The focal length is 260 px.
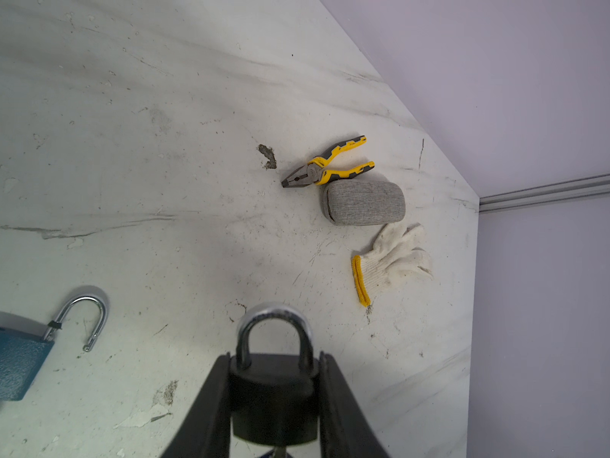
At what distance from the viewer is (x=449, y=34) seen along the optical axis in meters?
0.429

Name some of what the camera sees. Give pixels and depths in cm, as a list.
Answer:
- black padlock [272, 392]: 8.0 cm
- blue padlock [2, 366]: 14.3 cm

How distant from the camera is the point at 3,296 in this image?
0.507 ft

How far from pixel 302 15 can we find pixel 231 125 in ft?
0.709

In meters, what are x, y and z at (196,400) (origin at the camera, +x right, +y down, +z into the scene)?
(-0.031, 0.045, 0.070)

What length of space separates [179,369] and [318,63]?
0.403m

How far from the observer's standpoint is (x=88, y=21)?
0.659 feet

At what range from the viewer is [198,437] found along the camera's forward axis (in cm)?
5.9

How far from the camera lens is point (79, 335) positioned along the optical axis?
0.587ft

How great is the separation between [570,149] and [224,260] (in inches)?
27.29

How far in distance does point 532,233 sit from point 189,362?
76.2 centimetres

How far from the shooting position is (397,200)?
1.344 ft

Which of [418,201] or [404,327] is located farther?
[418,201]

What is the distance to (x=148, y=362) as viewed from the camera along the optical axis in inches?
8.10

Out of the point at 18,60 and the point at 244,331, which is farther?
the point at 18,60

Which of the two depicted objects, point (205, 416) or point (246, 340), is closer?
point (205, 416)

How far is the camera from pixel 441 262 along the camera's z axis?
55.2 cm

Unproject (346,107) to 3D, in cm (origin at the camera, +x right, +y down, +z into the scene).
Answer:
(6.3, -18.0, 41.3)
